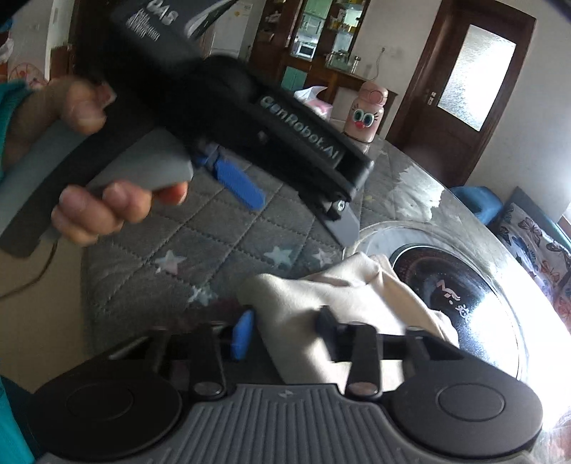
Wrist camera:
1. At which pixel can you see the cream garment, and how far away, in centimetres? (Use "null" if it's out of view.)
(x=342, y=300), 16.4 cm
